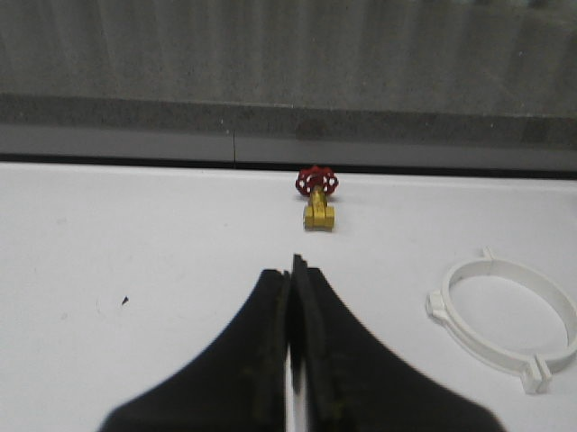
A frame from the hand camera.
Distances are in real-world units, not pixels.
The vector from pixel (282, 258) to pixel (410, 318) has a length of 0.14 m.
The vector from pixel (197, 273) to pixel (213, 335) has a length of 0.08 m.
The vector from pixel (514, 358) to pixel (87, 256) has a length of 0.40 m.
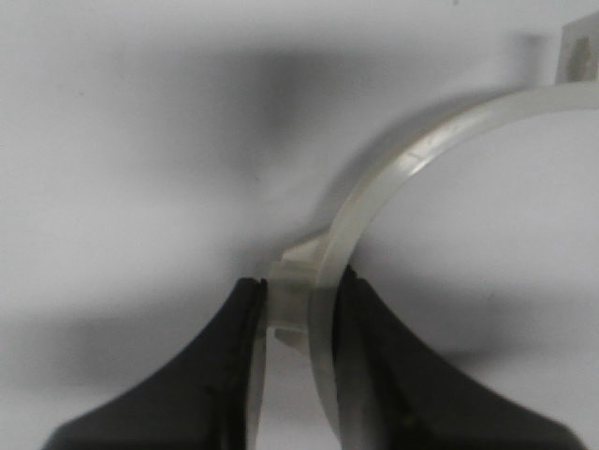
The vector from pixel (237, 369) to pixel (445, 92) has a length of 0.10 m.
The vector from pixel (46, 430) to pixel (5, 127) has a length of 0.09 m.
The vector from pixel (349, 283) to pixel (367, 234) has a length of 0.02 m.
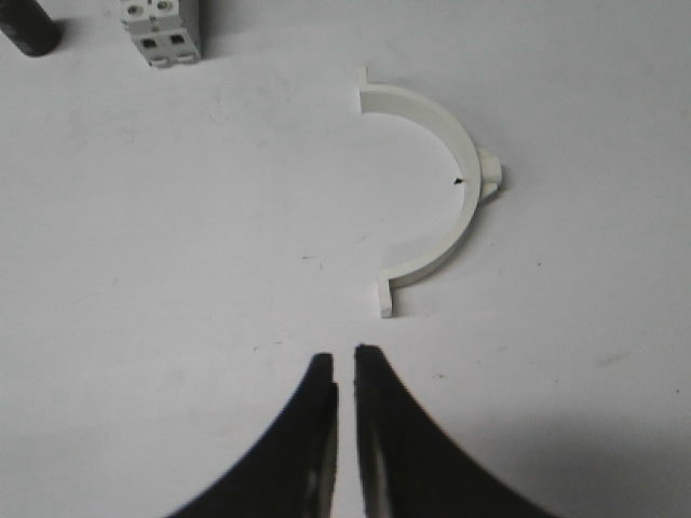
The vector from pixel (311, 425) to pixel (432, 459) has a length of 0.02 m.
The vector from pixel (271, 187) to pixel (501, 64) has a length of 0.16 m.
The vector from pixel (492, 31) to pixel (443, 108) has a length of 0.08 m.
